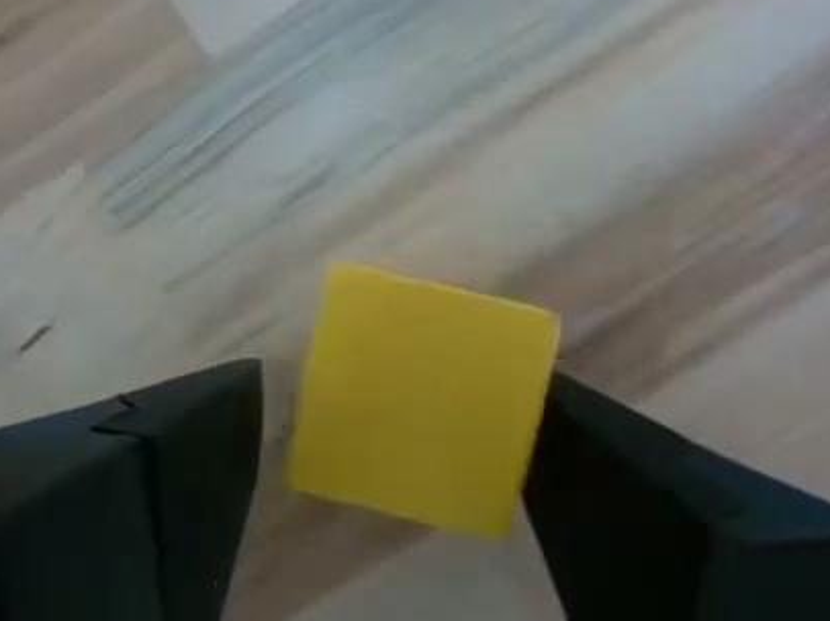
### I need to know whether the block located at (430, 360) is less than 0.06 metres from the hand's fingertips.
Yes

